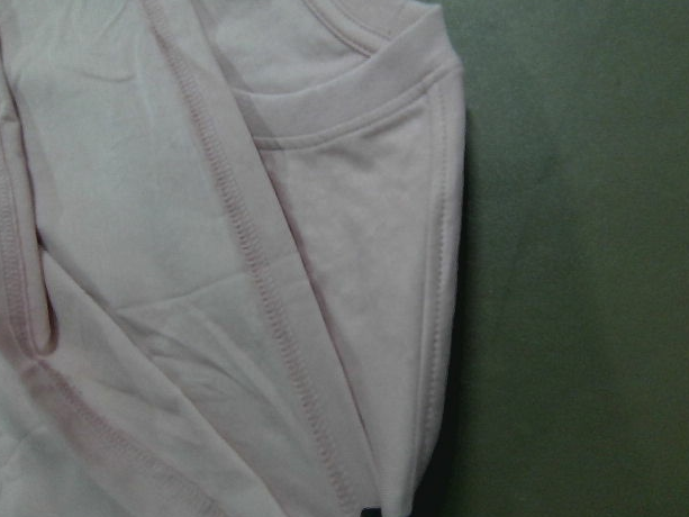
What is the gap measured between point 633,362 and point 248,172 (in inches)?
5.86

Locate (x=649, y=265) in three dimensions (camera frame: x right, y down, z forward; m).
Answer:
(0.097, 0.002, 0.165)

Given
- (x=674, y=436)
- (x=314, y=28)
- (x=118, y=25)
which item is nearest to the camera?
(x=674, y=436)

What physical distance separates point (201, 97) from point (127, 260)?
0.073 m

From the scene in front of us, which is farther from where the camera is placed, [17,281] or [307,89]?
[17,281]

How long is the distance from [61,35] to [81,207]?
7.5 cm

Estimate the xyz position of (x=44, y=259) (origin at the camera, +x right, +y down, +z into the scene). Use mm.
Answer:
(-129, 0, 223)

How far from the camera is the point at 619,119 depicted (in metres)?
0.168

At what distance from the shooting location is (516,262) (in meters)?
0.175

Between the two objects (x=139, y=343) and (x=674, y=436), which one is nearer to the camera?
(x=674, y=436)

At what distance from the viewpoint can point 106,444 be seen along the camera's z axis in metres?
0.212

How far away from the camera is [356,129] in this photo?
19.0 centimetres

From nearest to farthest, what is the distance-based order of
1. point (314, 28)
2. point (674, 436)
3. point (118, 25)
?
point (674, 436), point (314, 28), point (118, 25)

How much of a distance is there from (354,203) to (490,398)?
0.083 m

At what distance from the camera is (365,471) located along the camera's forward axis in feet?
0.604

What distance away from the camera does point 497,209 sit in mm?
177

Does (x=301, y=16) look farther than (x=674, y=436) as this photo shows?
Yes

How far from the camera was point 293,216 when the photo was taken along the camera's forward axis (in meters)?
0.195

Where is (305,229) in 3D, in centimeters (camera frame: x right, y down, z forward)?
(-1.5, -1.1, 19.4)

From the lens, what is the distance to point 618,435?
16.6 cm

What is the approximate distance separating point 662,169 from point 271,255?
135mm

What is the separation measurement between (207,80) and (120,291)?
9.2 centimetres

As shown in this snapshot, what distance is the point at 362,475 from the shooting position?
184 mm
